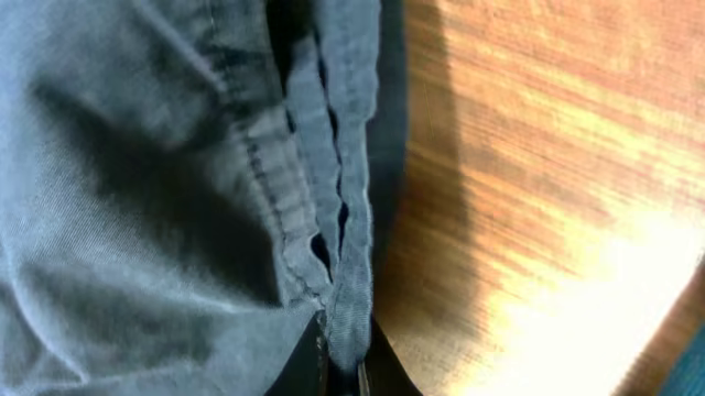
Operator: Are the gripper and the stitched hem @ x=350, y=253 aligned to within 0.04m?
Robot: yes
